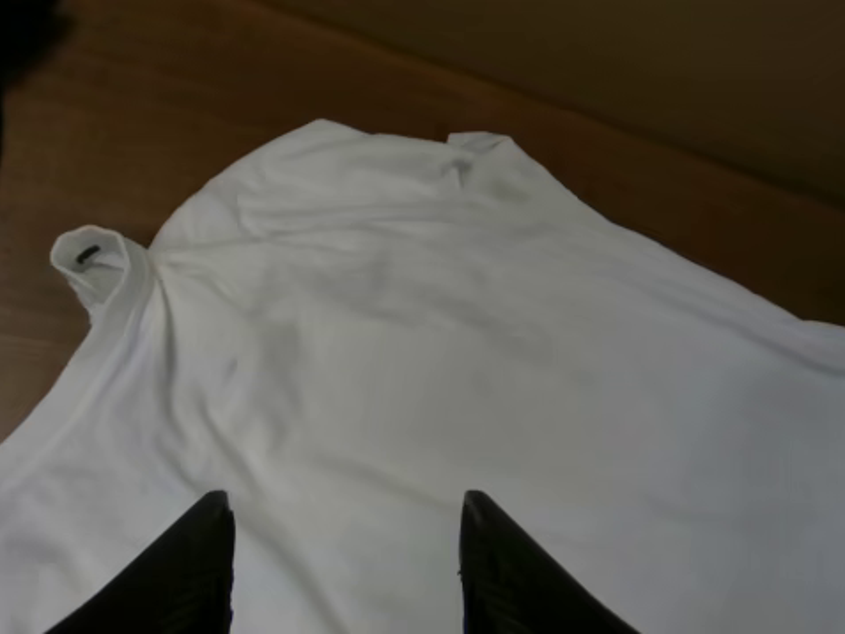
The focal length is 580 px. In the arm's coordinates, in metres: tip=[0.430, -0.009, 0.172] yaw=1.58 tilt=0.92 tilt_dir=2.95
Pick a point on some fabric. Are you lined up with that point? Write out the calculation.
Fabric: pixel (388, 339)
Spot straight below the gripper: (244, 558)
Gap right in the image ≈ 0.069 m
Gap up in the image ≈ 0.113 m
Image right, in the arm's axes = (cos(yaw), sin(yaw)) = (cos(1.58), sin(1.58)) = (-0.009, 1.000)
Image up, in the arm's axes = (-sin(yaw), cos(yaw)) = (-1.000, -0.009)
Move = gap right × image right + gap up × image up = 0.069 × (-0.009, 1.000) + 0.113 × (-1.000, -0.009) = (-0.114, 0.068) m
Target = tip + move = (0.430, -0.009) + (-0.114, 0.068) = (0.316, 0.059) m
Length of the move = √((-0.114)² + 0.068²) = 0.133 m
Lined up (within 0.02 m)? 0.133 ≥ 0.02, so no
